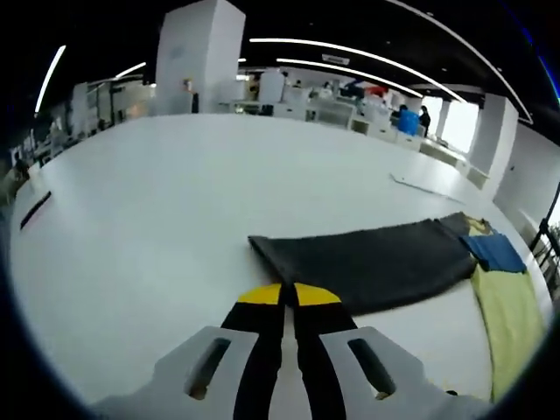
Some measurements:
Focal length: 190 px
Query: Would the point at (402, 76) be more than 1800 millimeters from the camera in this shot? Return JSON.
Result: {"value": true}
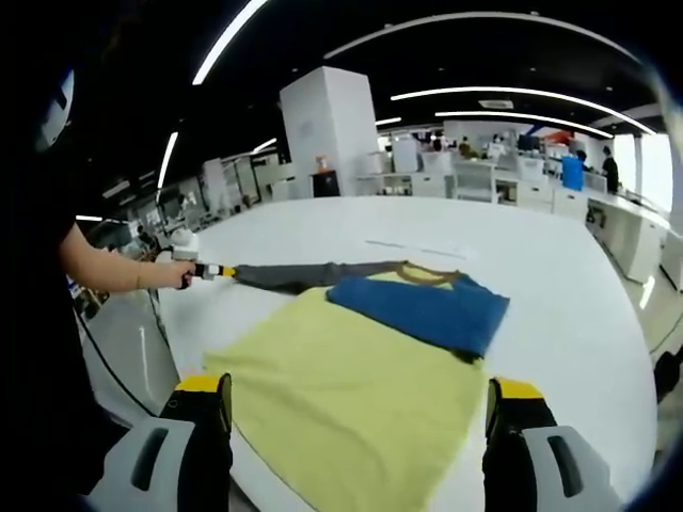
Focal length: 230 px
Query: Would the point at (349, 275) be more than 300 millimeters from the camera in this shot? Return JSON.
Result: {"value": true}
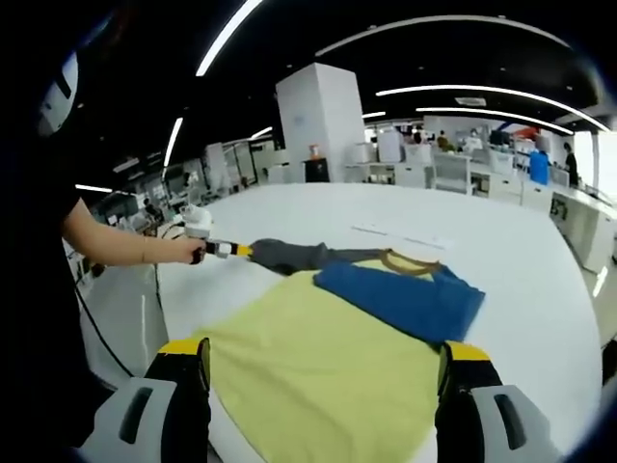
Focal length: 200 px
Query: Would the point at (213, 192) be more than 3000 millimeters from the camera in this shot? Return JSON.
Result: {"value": true}
